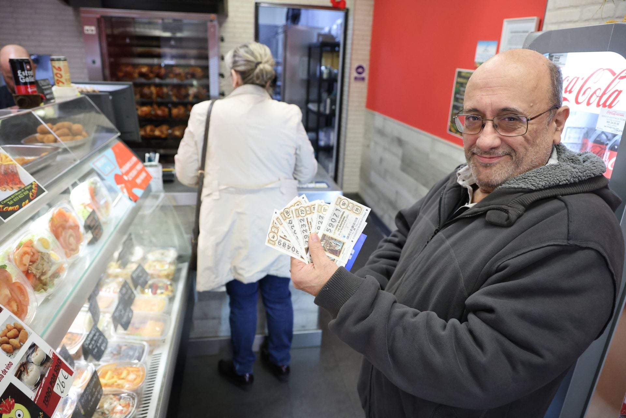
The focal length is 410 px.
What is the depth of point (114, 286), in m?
2.287
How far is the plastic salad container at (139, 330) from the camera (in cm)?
229.5
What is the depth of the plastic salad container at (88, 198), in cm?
206.8
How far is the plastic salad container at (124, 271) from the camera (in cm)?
241.0
